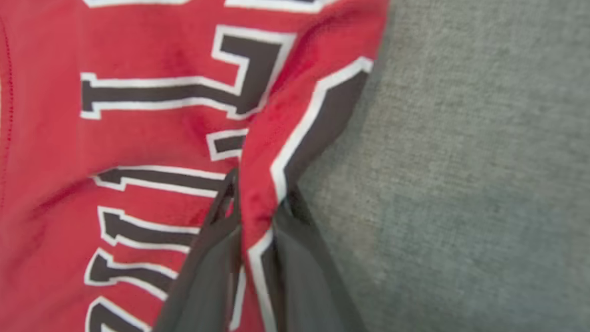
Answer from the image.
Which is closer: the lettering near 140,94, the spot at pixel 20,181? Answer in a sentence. In the comparison between the lettering near 140,94 and the spot at pixel 20,181, the closer to the camera is the lettering near 140,94.
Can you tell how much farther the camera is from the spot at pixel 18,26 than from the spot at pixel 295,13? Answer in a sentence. The spot at pixel 18,26 is more remote from the camera than the spot at pixel 295,13 by 4.1 cm.
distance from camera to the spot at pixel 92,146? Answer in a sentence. The spot at pixel 92,146 is at a depth of 9.2 cm.
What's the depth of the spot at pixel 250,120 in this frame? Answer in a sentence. Measured from the camera, the spot at pixel 250,120 is 9.3 cm away.
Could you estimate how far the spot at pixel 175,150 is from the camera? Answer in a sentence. The distance from the camera to the spot at pixel 175,150 is 9.4 cm.
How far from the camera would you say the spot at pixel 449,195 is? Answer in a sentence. The camera is separated from the spot at pixel 449,195 by 9.2 cm.
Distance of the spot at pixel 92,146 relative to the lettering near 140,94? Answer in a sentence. The real-world distance between the lettering near 140,94 and the spot at pixel 92,146 is approximately 2.5 cm.
